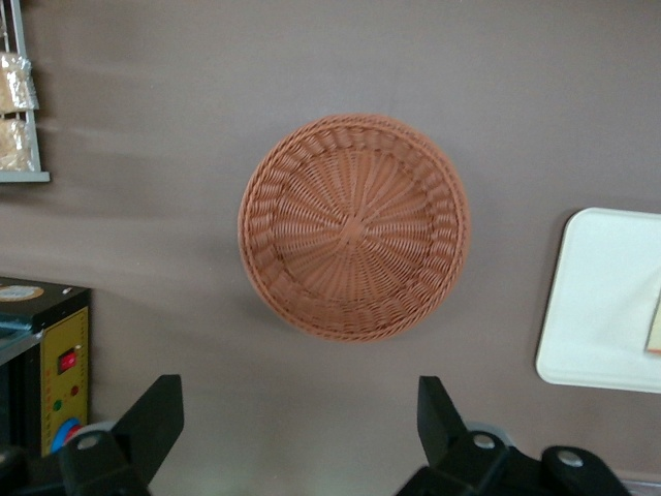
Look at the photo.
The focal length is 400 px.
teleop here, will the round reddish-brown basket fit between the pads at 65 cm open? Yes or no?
Yes

